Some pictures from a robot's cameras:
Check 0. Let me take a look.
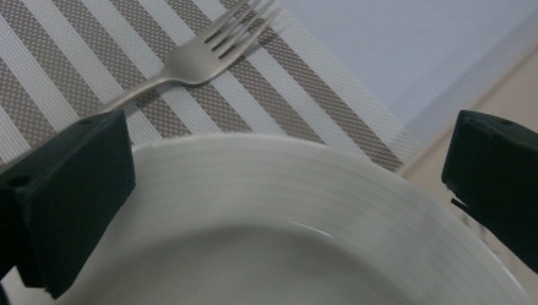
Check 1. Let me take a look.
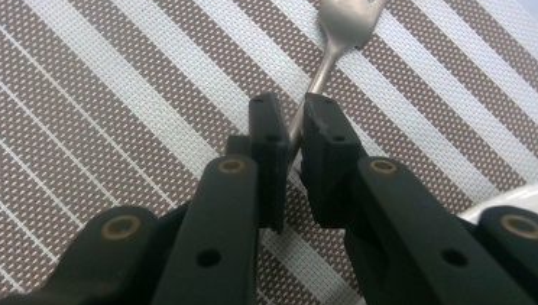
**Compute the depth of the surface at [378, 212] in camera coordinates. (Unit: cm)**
roughly 6.6 cm

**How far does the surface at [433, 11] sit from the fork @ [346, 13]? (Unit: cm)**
roughly 4.3 cm

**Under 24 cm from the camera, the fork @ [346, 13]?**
yes

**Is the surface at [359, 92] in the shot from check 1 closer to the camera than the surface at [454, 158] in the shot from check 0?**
no

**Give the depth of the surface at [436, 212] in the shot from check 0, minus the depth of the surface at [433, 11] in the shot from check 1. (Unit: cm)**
-2.4 cm

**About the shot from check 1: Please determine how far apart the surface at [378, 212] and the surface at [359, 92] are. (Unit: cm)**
roughly 6.7 cm

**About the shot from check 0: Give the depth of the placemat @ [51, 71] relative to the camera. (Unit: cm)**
roughly 14.4 cm

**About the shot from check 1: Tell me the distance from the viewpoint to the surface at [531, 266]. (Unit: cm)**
roughly 5.3 cm

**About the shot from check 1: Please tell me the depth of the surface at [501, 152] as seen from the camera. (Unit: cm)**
roughly 12.6 cm

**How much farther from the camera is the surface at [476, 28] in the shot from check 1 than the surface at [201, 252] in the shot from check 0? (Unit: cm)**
2.4 cm

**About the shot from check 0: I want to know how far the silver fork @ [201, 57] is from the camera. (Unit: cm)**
roughly 15.5 cm

